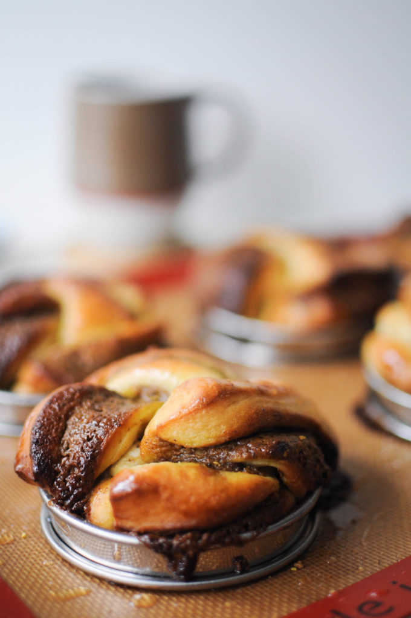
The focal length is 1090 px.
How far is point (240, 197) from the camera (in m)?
0.897
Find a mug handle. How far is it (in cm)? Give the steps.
Position in the image: (233, 139)
Endpoints: (219, 177), (223, 92)
Apparent size = sqrt((223 - 219)^2 + (177 - 92)^2) = 85 px
Physical size ≈ 5.9 cm
Depth = focal length * physical size / apparent size = 1090 * 5.9 / 85 = 75.7 cm
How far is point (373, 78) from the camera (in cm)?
82.6
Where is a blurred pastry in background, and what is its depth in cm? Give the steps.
Position in the image: (300, 280)
Endpoints: (199, 280), (392, 278)
Apparent size = sqrt((392 - 199)^2 + (280 - 278)^2) = 193 px
Physical size ≈ 10.2 cm
Depth = focal length * physical size / apparent size = 1090 * 10.2 / 193 = 57.6 cm
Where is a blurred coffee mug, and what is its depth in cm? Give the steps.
Position in the image: (147, 137)
Endpoints: (74, 137), (246, 137)
Apparent size = 246 - 74 = 172 px
Physical size ≈ 11.1 cm
Depth = focal length * physical size / apparent size = 1090 * 11.1 / 172 = 70.3 cm
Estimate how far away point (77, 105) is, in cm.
69.3
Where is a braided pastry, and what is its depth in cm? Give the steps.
Position in the image: (176, 451)
Endpoints: (20, 443), (335, 458)
Apparent size = sqrt((335 - 20)^2 + (458 - 443)^2) = 315 px
Physical size ≈ 11.3 cm
Depth = focal length * physical size / apparent size = 1090 * 11.3 / 315 = 39.1 cm
